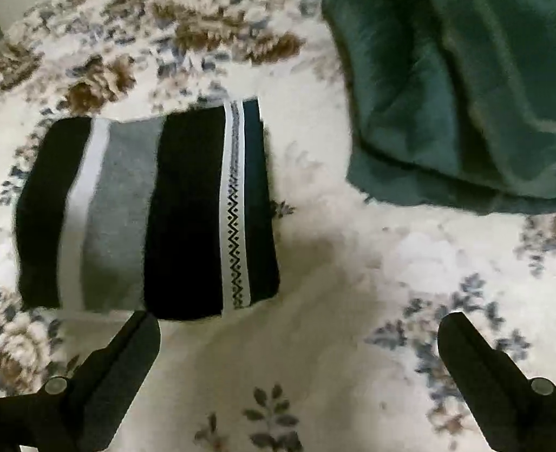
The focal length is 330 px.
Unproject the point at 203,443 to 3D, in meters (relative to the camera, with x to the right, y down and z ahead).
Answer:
(-0.079, 0.223, 0.283)

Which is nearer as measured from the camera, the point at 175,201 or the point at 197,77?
the point at 175,201

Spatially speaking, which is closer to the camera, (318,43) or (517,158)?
(517,158)

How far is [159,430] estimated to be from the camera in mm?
284

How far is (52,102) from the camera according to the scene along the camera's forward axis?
0.49 meters

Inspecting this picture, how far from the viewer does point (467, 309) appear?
14.59 inches

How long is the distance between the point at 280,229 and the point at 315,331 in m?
0.13

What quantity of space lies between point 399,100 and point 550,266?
0.38 m

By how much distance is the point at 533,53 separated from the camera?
0.23 m

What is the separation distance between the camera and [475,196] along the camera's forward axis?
0.40 meters

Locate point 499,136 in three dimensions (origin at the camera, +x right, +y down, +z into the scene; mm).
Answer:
(205, -82, 252)

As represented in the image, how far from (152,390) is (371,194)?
35.5 centimetres

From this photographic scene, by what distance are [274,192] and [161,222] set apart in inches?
7.09

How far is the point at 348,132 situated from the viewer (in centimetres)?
47.0

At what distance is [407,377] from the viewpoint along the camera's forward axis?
330 millimetres

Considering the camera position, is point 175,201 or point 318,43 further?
point 318,43

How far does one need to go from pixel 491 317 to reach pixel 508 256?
4.12 inches

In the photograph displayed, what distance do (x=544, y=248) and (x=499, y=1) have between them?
15.26 inches

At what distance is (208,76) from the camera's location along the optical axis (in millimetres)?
512

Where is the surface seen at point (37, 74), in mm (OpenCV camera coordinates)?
(-536, -321, 531)

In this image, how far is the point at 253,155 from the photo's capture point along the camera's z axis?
301 millimetres
